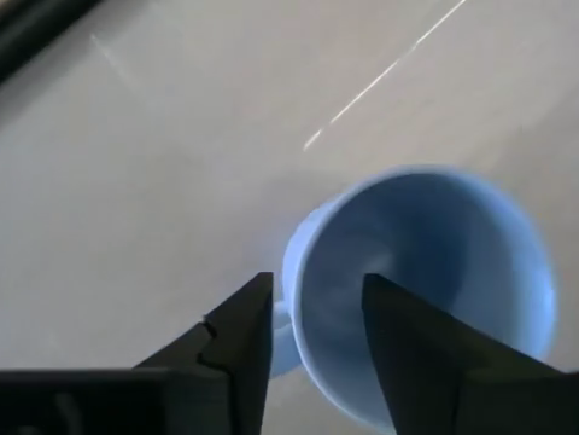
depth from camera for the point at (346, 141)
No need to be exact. Somewhere near 9 in.
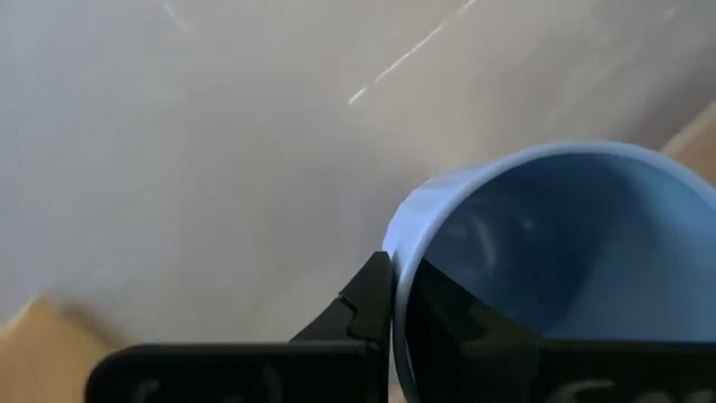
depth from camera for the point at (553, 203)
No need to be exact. Somewhere near 5 in.
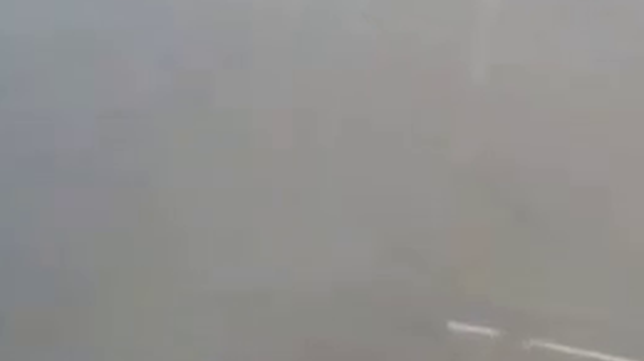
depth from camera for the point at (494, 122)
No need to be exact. Somewhere near 13 in.
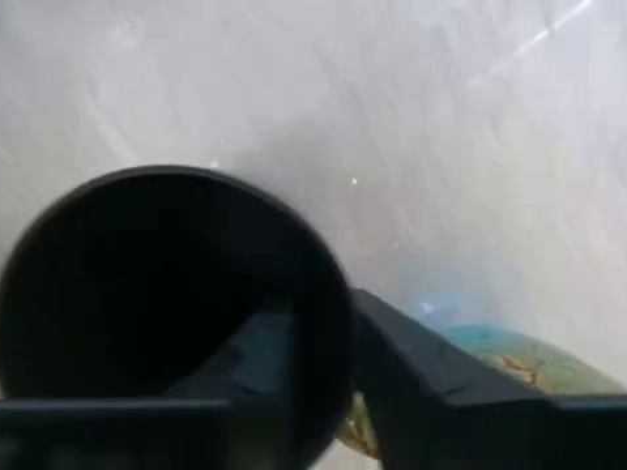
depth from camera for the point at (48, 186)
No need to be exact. Somewhere near 8 in.
